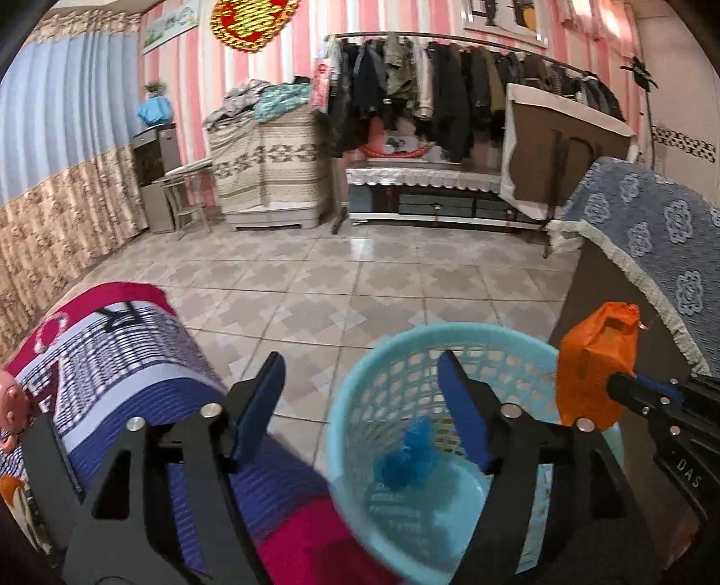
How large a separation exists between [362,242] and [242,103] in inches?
47.92

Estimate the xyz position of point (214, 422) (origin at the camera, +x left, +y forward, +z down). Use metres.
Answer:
(0.042, 0.065, 0.039)

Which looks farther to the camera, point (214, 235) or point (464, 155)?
point (214, 235)

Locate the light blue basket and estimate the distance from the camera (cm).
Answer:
(495,335), 25.9 cm

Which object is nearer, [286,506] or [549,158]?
[286,506]

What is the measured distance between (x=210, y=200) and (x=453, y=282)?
6.744 feet

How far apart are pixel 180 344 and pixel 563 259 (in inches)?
76.11

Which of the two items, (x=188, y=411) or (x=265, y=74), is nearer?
(x=188, y=411)

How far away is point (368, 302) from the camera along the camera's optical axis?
1145 millimetres

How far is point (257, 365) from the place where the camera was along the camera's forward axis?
0.86 m

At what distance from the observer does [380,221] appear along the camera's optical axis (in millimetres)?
1892

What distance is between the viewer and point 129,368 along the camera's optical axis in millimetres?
196

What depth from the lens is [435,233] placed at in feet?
5.72

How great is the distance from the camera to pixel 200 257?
159.9cm

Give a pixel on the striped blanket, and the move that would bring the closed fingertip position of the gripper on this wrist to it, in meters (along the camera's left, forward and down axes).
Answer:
(135, 360), offset (0.229, 0.078, 0.041)

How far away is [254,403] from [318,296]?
112.5 centimetres

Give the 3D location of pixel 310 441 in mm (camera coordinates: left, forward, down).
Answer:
(129, 637, 403)

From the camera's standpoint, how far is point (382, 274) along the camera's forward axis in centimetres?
133.5

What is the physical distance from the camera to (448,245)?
159.7 centimetres
